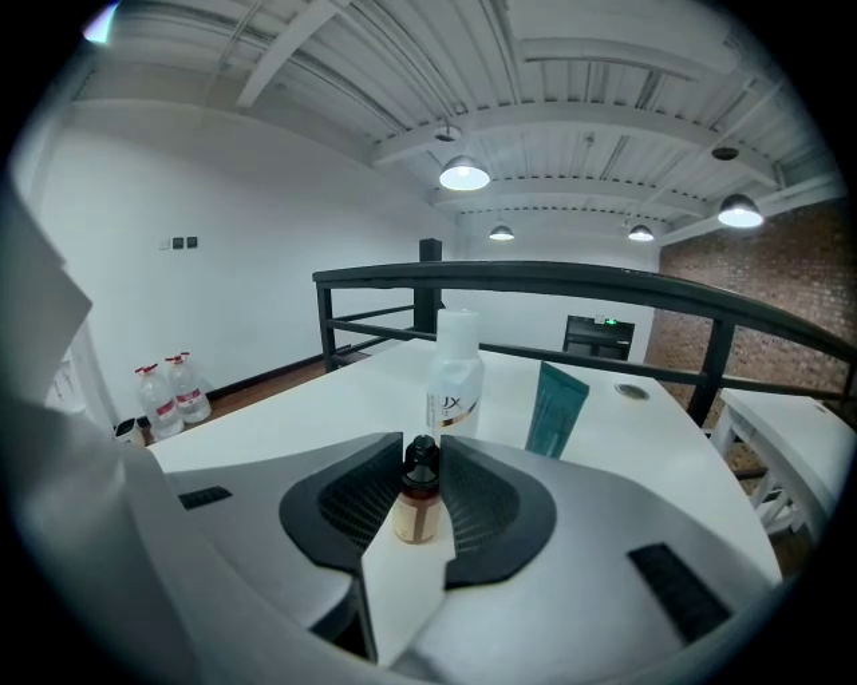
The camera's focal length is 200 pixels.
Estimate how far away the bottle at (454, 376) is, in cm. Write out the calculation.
Physical span ≈ 3.6 cm
Endpoints: (428, 374), (482, 379)
Span in the image = √((482 - 428)² + (379 - 374)²) = 54 px
Depth = focal length · physical span / span in the image = 200 · 3.6 / 54 = 13.3 cm
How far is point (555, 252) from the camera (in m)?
4.423
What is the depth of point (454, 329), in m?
0.125
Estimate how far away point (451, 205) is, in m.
4.683
